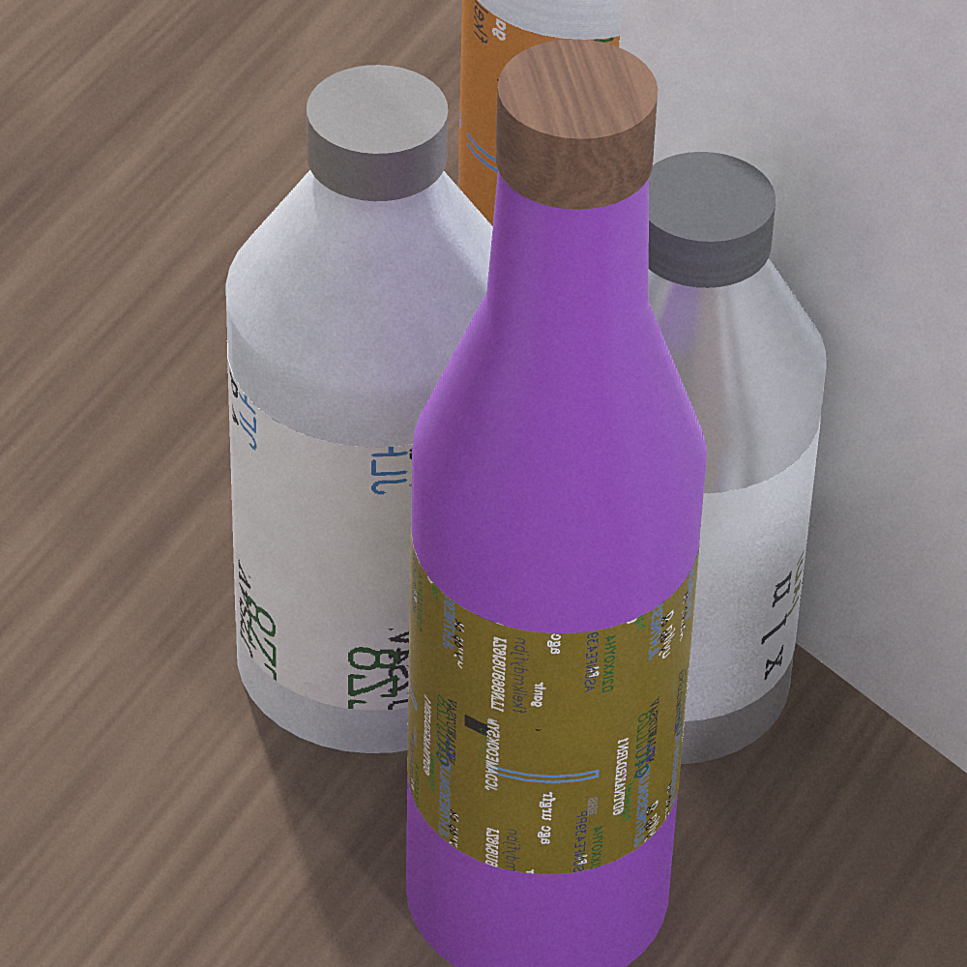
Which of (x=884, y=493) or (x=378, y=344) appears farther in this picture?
(x=884, y=493)

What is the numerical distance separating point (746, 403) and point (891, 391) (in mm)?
42

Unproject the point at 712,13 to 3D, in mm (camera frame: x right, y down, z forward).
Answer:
(50, -103, 855)

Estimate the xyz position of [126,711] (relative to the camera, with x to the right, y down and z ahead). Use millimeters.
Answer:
(-85, 54, 926)

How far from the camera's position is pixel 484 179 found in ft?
3.262

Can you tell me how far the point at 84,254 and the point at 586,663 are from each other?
0.297m

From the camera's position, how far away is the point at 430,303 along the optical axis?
0.836 m

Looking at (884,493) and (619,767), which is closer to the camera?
(619,767)

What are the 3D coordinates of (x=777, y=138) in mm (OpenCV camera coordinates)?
(65, -76, 858)

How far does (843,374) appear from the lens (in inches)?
34.66

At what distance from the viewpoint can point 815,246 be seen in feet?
2.841

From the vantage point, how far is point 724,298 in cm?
83.8

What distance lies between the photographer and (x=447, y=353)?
0.839 meters

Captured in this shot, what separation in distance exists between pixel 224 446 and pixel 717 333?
0.193 metres

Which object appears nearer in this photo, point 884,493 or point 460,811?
point 460,811

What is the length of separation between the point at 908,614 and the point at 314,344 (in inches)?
6.40

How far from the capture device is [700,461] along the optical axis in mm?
788

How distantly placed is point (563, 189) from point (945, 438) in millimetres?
168

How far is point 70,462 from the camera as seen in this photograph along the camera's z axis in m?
0.986

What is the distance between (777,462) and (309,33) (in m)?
0.308

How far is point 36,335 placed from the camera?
3.348ft
